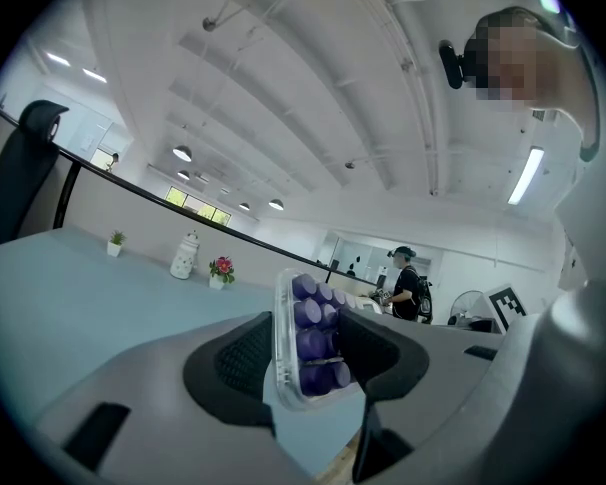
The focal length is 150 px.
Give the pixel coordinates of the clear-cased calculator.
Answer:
[307,334]

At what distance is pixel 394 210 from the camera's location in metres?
3.380

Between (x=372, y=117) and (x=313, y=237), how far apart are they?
3757mm

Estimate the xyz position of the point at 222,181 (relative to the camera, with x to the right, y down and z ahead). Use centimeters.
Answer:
(-324.5, -243.9, 541.5)

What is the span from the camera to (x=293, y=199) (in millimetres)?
6046

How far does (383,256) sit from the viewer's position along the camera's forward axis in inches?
184.22

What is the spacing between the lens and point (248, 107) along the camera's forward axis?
102.79 inches

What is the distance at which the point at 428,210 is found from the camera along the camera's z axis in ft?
9.234

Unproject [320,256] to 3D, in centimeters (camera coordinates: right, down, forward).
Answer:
(62.7, 50.5, 537.8)

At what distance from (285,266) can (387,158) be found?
3.322m

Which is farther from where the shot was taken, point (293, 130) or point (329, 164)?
point (329, 164)

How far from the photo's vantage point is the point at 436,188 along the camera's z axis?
251.7 centimetres

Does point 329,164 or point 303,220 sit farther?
point 303,220

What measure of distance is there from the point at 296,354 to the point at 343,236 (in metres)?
5.577

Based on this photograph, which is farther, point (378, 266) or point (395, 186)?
point (378, 266)

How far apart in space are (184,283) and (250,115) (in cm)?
406.7

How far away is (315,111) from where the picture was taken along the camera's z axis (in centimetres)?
241.7

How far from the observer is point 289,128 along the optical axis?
2.900 m
